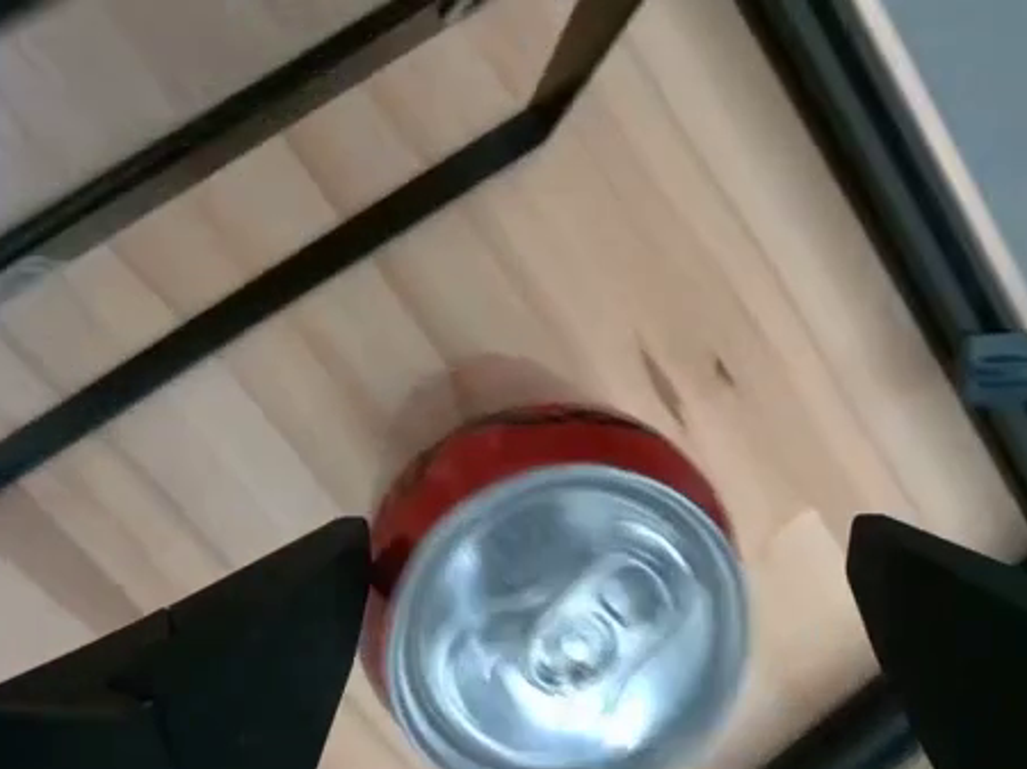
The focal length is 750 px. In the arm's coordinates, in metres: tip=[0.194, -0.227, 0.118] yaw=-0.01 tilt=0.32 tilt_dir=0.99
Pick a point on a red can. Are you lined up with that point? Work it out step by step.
Red can: at (567, 617)
Where the gripper would land: (622, 541)
Gap right in the image ≈ -0.008 m
Gap up in the image ≈ -0.012 m
Image right, in the arm's axes = (cos(yaw), sin(yaw)) = (cos(-0.01), sin(-0.01)) = (1.000, -0.010)
Image up, in the arm's axes = (-sin(yaw), cos(yaw)) = (0.010, 1.000)
Move = gap right × image right + gap up × image up = -0.008 × (1.000, -0.010) + (-0.012) × (0.010, 1.000) = (-0.008, -0.012) m
New position = tip + move = (0.194, -0.227) + (-0.008, -0.012) = (0.186, -0.239) m
Length of the move = √((-0.008)² + (-0.012)²) = 0.014 m
Lined up (within 0.02 m)? 0.014 < 0.02, so yes
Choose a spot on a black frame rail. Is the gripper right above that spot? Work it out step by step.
Black frame rail: at (898, 138)
Where the gripper would land: (622, 541)
Gap right in the image ≈ 0.110 m
Gap up in the image ≈ 0.090 m
Image right, in the arm's axes = (cos(yaw), sin(yaw)) = (cos(-0.01), sin(-0.01)) = (1.000, -0.010)
Image up, in the arm's axes = (-sin(yaw), cos(yaw)) = (0.010, 1.000)
Move = gap right × image right + gap up × image up = 0.110 × (1.000, -0.010) + 0.090 × (0.010, 1.000) = (0.111, 0.089) m
New position = tip + move = (0.194, -0.227) + (0.111, 0.089) = (0.305, -0.138) m
Length of the move = √(0.111² + 0.089²) = 0.142 m
Lined up (within 0.02 m)? 0.142 ≥ 0.02, so no
